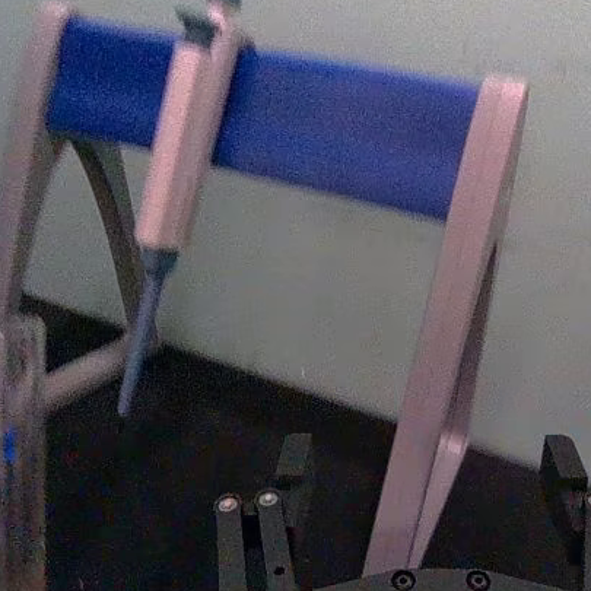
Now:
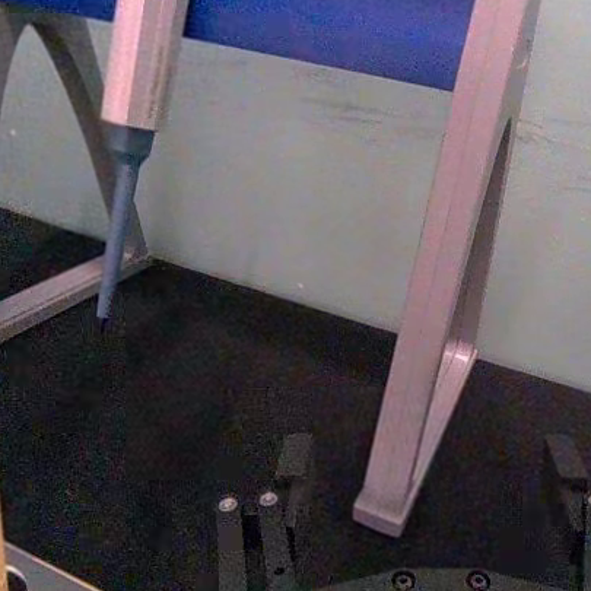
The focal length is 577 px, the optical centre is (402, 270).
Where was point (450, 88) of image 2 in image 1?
[444, 215]
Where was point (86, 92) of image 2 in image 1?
[114, 198]
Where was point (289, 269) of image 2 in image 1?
[293, 357]
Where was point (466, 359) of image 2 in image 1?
[458, 449]
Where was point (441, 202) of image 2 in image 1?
[434, 317]
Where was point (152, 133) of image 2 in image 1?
[178, 252]
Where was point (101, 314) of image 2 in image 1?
[122, 410]
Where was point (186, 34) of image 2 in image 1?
[212, 163]
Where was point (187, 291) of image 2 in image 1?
[196, 377]
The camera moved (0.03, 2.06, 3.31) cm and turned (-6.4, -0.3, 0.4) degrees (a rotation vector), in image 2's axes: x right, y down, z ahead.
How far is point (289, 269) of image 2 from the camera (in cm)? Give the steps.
Match in image 1: (293, 357)
Lens distortion: small
Corrected for the turn = (293, 357) rotated by (6.4, 0.3, -0.4) degrees = (298, 293)
Parallax in y = 293 - 269 = 24 px
Pixels from centre = 293 - 270 = 23 px
Depth = (focal length · move down - pixels from centre · move ahead) / parallax = (577 · 2.06 - 23 · 3.31) / 24 = (1188.62 - 76.13) / 24 = 1112.49 / 24 = 46.4 cm
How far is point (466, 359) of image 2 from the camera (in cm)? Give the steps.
Match in image 1: (458, 449)
Lens distortion: small
Corrected for the turn = (458, 449) rotated by (6.4, 0.3, -0.4) degrees = (460, 380)
Parallax in y = 380 - 359 = 21 px
Pixels from centre = 380 - 270 = 110 px
Depth = (focal length · move down - pixels from centre · move ahead) / parallax = (577 · 2.06 - 110 · 3.31) / 21 = (1188.62 - 364.1) / 21 = 824.52 / 21 = 39.3 cm
